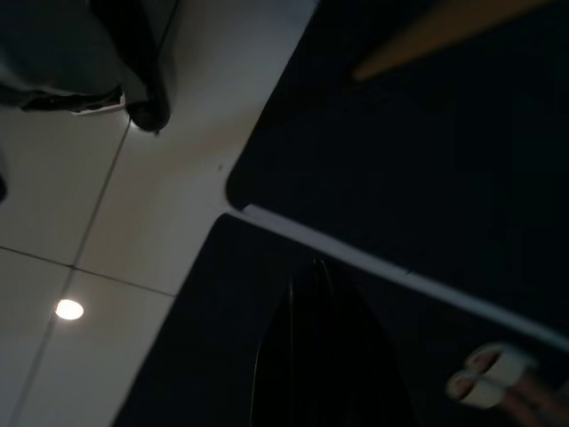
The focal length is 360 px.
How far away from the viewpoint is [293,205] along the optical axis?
680mm

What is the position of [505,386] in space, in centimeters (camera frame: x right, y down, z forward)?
(56.8, 46.2, 92.0)

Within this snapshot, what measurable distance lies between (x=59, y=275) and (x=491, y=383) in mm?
1043

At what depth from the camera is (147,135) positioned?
0.609m

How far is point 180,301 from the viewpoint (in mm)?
725

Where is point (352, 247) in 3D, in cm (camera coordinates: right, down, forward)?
(13.7, 8.1, 72.5)

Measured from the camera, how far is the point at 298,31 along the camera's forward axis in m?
0.575

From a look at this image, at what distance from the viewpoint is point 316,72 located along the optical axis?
0.606 metres

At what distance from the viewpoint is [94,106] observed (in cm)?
43.8

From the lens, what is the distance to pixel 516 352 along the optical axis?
0.908 metres

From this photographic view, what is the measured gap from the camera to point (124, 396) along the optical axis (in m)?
0.788

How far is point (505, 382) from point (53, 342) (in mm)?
1063

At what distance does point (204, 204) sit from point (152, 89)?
21.0cm

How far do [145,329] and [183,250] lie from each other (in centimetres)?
20.4

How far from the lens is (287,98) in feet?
2.016

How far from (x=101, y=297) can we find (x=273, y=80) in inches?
20.80

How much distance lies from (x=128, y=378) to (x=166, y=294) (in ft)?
0.767

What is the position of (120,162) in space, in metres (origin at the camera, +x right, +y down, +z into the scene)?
(-0.284, -0.078, 0.621)
